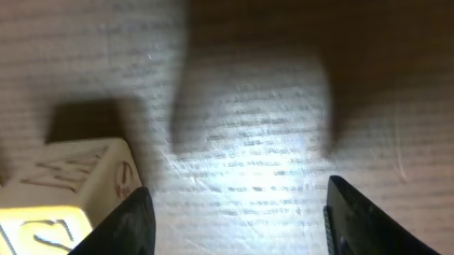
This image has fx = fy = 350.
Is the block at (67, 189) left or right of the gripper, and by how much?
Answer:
left: 42 mm
